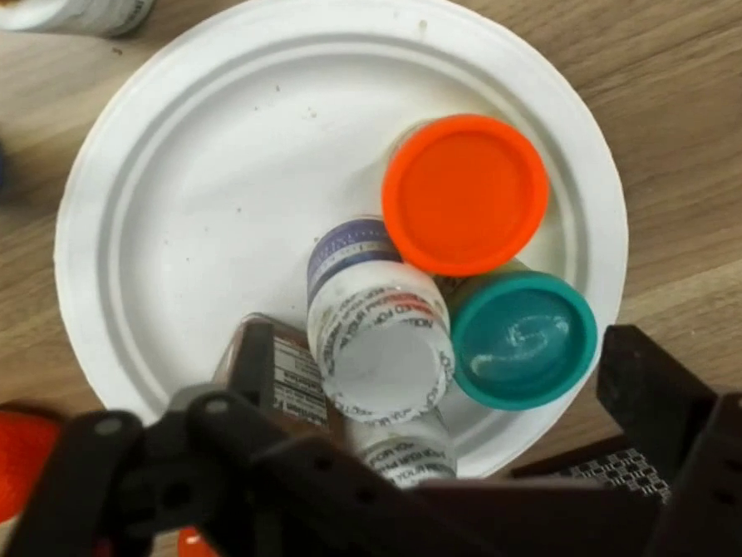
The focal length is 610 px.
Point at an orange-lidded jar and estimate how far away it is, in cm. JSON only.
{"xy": [464, 195], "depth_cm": 19.0}
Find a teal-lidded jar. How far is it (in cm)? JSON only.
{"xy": [524, 341], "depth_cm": 20.8}
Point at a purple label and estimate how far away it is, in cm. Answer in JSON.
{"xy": [383, 341], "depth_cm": 17.2}
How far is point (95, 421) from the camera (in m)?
0.106
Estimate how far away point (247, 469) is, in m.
0.095
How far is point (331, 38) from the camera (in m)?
0.207
